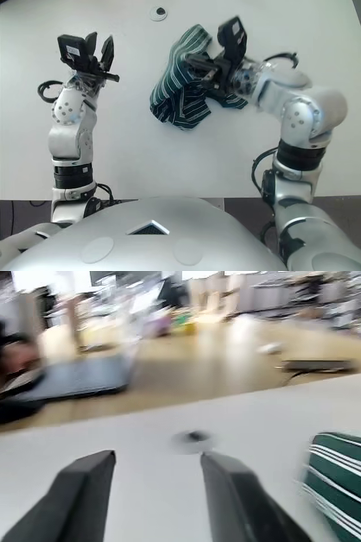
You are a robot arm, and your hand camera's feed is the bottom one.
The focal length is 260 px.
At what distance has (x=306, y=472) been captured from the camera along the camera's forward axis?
0.748ft

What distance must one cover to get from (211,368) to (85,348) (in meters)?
0.451

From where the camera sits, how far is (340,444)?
21.4 cm

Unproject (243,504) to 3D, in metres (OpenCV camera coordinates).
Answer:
(0.016, 0.025, 0.066)

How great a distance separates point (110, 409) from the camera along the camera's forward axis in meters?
0.442

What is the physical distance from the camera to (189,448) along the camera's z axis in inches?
12.97

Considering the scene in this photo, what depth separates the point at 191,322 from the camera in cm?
98.8

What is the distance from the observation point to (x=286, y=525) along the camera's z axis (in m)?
0.062

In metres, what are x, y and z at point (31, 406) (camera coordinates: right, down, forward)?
(-0.272, 0.000, 0.452)

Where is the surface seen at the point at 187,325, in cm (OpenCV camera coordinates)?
(2.0, -29.5, 99.5)

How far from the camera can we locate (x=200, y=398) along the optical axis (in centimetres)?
46.5

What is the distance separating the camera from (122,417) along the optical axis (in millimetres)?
407

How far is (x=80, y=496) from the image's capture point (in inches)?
2.47
